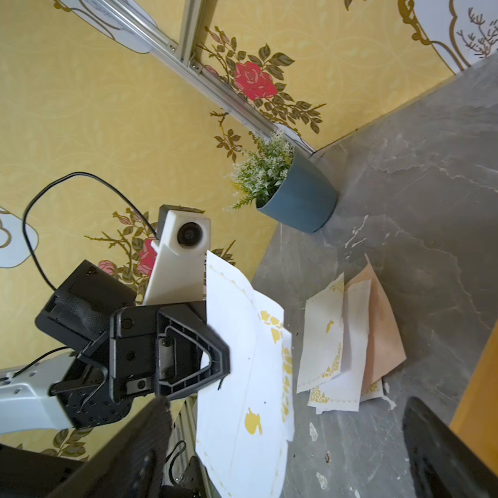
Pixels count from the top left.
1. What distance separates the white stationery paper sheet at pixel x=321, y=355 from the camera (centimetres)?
38.1
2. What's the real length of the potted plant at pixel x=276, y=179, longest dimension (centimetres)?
19.7
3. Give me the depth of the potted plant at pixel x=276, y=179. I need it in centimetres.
50.6
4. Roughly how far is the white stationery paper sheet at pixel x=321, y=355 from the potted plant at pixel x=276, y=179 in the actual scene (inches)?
11.3
